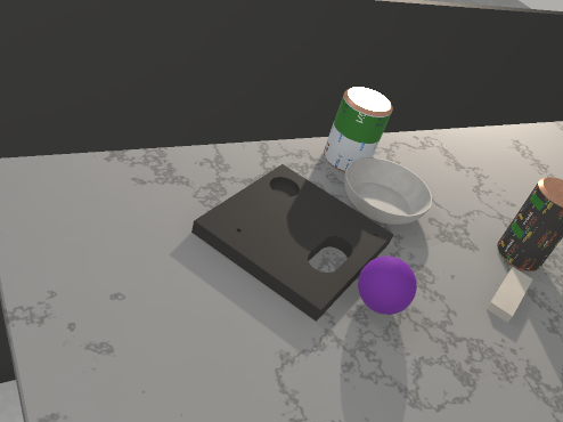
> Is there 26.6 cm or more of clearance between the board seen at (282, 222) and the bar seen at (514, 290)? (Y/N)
N
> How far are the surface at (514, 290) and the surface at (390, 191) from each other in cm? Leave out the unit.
22.6
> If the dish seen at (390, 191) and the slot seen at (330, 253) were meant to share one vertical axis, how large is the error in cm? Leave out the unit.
17.1
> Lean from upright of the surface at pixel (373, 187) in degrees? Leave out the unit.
88
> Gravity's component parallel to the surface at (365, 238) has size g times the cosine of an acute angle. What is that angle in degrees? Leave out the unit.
90
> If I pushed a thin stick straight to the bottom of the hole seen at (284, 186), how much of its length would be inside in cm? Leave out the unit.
1.0
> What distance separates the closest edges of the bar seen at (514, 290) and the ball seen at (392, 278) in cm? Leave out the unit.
11.9
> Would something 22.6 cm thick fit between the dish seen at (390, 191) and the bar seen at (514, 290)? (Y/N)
N
